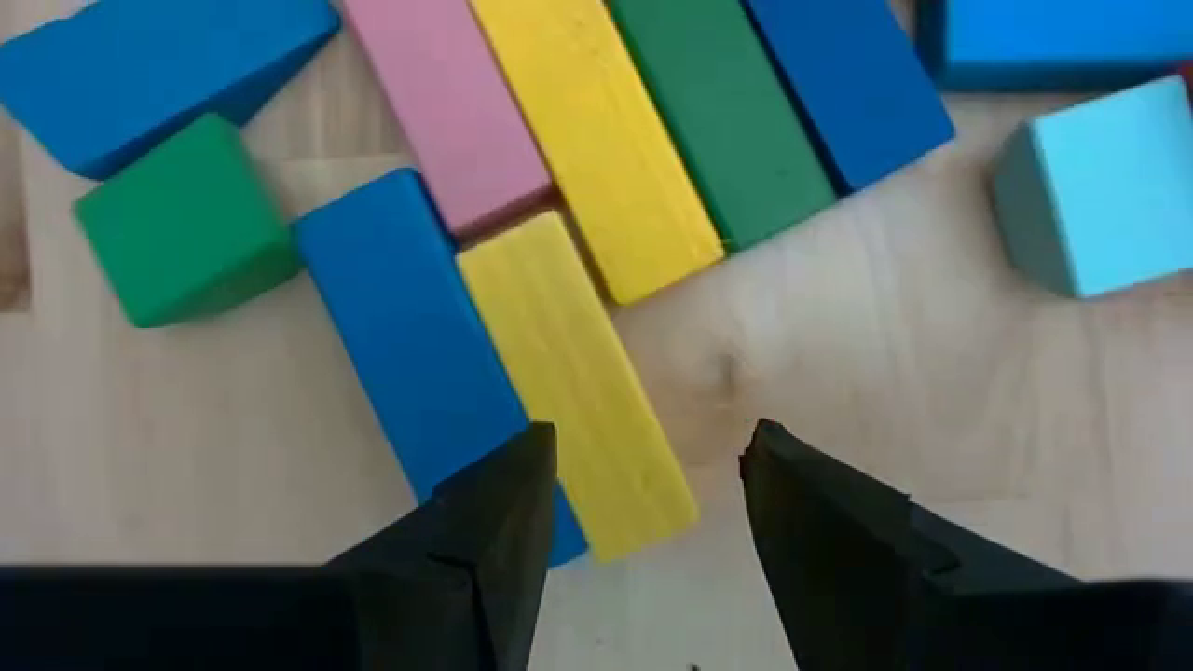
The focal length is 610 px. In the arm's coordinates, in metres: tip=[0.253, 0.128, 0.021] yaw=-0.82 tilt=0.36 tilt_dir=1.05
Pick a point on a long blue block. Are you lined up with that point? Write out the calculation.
Long blue block: pixel (375, 245)
Spot straight below the gripper: (659, 427)
Gap right in the picture ≈ -0.061 m
Gap up in the picture ≈ 0.039 m
Picture right, in the arm's axes = (cos(yaw), sin(yaw)) = (cos(-0.82), sin(-0.82)) = (0.682, -0.731)
Picture up, in the arm's axes = (-sin(yaw), cos(yaw)) = (0.731, 0.682)
Move = gap right * picture right + gap up * picture up = -0.061 * (0.682, -0.731) + 0.039 * (0.731, 0.682) = (-0.013, 0.071) m
Target = tip + move = (0.253, 0.128) + (-0.013, 0.071) = (0.240, 0.199) m
Distance to move = sqrt((-0.013)^2 + 0.071^2) = 0.072 m
Lined up (within 0.02 m)? 0.072 >= 0.02, so no
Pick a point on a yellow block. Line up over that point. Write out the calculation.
Yellow block: pixel (552, 334)
Spot straight below the gripper: (659, 427)
Gap right in the picture ≈ -0.023 m
Gap up in the picture ≈ 0.020 m
Picture right, in the arm's axes = (cos(yaw), sin(yaw)) = (cos(-0.82), sin(-0.82)) = (0.682, -0.731)
Picture up, in the arm's axes = (-sin(yaw), cos(yaw)) = (0.731, 0.682)
Move = gap right * picture right + gap up * picture up = -0.023 * (0.682, -0.731) + 0.020 * (0.731, 0.682) = (-0.001, 0.030) m
Target = tip + move = (0.253, 0.128) + (-0.001, 0.030) = (0.252, 0.158) m
Distance to move = sqrt((-0.001)^2 + 0.030^2) = 0.030 m
Lined up already (within 0.02 m)? 0.030 >= 0.02, so no
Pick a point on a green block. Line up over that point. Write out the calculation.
Green block: pixel (179, 220)
Spot straight below the gripper: (659, 427)
Gap right in the picture ≈ -0.101 m
Gap up in the picture ≈ 0.043 m
Picture right, in the arm's axes = (cos(yaw), sin(yaw)) = (cos(-0.82), sin(-0.82)) = (0.682, -0.731)
Picture up, in the arm's axes = (-sin(yaw), cos(yaw)) = (0.731, 0.682)
Move = gap right * picture right + gap up * picture up = -0.101 * (0.682, -0.731) + 0.043 * (0.731, 0.682) = (-0.037, 0.103) m
Target = tip + move = (0.253, 0.128) + (-0.037, 0.103) = (0.216, 0.231) m
Distance to move = sqrt((-0.037)^2 + 0.103^2) = 0.109 m
Lined up already (within 0.02 m)? 0.109 >= 0.02, so no
